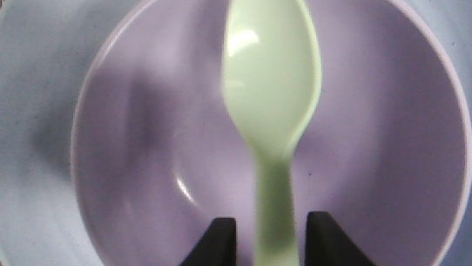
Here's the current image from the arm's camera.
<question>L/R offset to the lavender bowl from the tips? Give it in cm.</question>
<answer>4.6 left</answer>
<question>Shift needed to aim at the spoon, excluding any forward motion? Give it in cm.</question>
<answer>0.2 right, 4.0 up</answer>
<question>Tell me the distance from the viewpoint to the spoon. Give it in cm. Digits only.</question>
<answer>15.0</answer>
